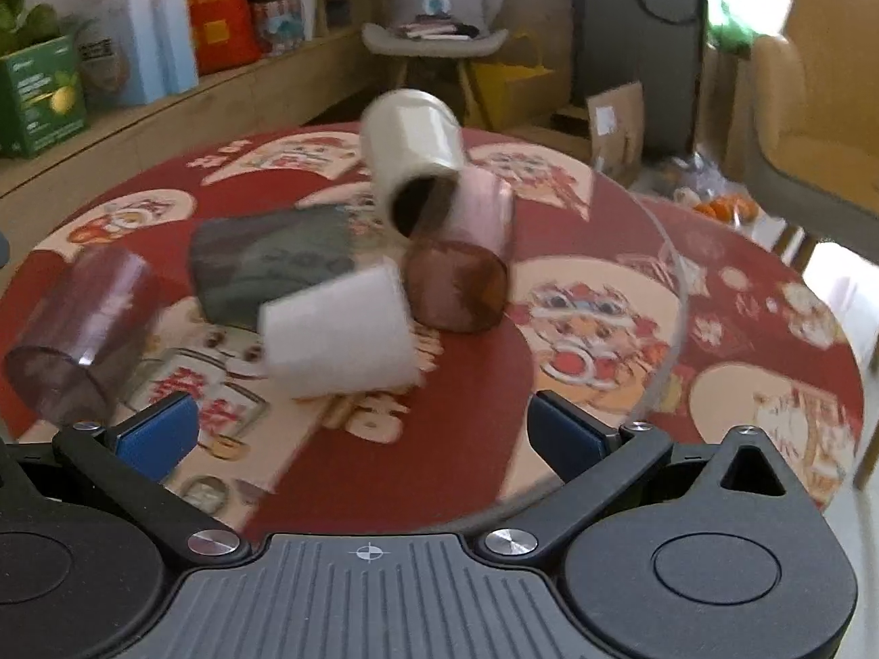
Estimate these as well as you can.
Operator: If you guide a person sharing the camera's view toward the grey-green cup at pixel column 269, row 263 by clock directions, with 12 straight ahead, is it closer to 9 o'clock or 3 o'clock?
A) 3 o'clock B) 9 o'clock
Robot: B) 9 o'clock
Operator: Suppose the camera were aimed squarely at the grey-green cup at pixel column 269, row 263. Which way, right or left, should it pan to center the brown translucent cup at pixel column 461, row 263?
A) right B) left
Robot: A) right
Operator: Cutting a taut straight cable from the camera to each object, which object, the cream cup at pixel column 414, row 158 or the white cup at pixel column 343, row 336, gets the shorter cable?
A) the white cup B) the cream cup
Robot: A) the white cup
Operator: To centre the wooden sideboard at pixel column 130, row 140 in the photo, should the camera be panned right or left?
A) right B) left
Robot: B) left
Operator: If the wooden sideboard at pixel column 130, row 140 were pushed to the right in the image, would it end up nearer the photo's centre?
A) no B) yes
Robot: B) yes
